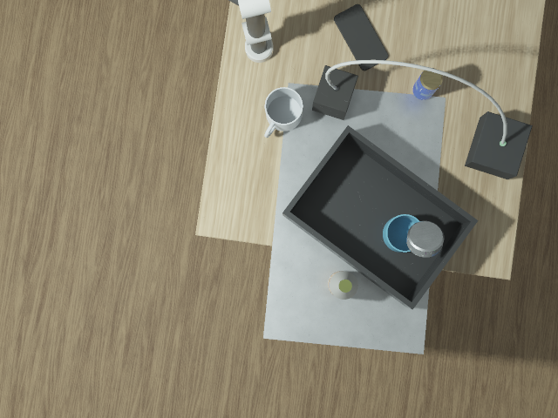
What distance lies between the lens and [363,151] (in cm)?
211.1

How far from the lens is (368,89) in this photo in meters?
2.140

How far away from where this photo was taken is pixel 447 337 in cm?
285.6

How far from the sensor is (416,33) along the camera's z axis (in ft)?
7.045

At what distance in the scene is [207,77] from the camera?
292.6 cm

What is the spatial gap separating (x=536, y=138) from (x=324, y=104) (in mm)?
1163

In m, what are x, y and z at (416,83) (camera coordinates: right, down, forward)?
(0.335, -0.307, 2.071)

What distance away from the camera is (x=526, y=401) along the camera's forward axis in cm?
283.8

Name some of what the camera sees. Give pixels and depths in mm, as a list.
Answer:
- can [426,84]: 2001 mm

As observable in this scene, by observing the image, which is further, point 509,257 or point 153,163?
point 153,163

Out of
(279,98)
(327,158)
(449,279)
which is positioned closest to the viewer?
(327,158)

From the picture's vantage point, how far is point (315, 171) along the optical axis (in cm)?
200.6

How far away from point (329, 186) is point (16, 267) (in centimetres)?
130.6

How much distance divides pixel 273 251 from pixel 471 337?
104.4cm

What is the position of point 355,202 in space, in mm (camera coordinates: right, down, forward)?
(190, -16, 2117)

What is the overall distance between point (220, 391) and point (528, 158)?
1312 mm

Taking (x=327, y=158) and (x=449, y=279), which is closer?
(x=327, y=158)

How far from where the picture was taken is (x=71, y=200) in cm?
290.5
